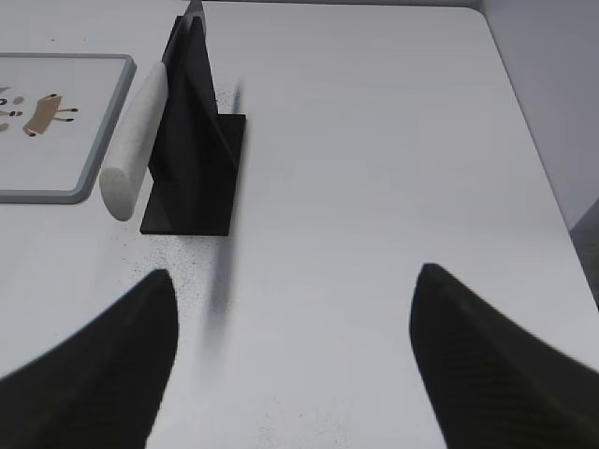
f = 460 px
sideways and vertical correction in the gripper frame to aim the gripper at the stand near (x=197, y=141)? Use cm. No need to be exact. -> Left by 8 centimetres / down by 4 centimetres
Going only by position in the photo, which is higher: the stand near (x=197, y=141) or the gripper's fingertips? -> The stand near (x=197, y=141)
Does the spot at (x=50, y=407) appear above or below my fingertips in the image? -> Below
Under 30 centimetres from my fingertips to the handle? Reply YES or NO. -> YES
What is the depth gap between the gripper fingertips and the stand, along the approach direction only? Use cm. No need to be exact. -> 30 centimetres
